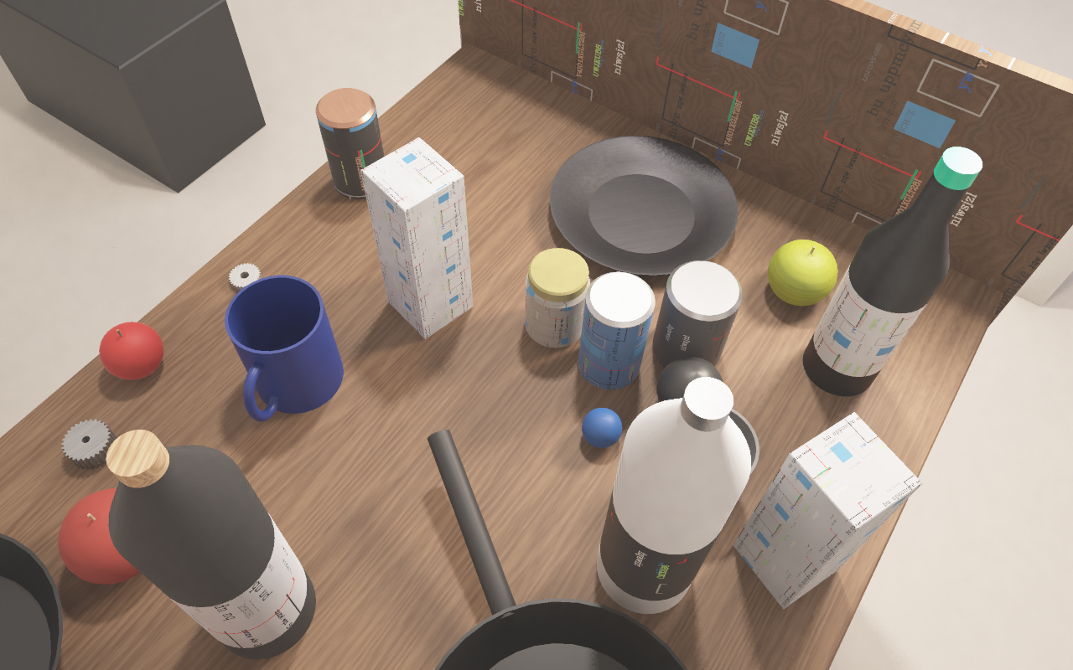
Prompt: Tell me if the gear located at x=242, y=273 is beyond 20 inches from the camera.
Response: yes

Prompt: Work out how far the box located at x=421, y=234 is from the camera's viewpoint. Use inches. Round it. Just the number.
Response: 31

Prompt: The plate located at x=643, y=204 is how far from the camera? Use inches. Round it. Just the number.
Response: 40

